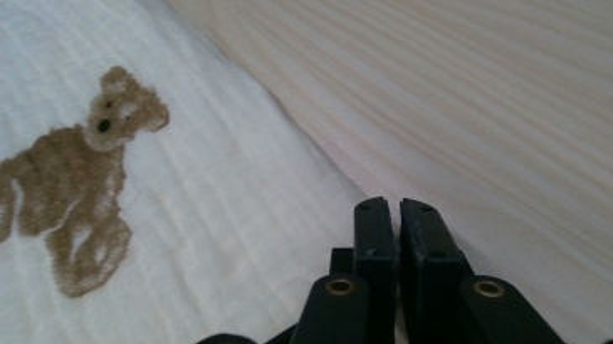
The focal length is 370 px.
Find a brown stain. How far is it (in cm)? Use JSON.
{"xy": [66, 172], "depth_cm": 13.4}
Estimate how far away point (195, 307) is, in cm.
10.9
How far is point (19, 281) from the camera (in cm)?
11.5
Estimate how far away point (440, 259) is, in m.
0.072
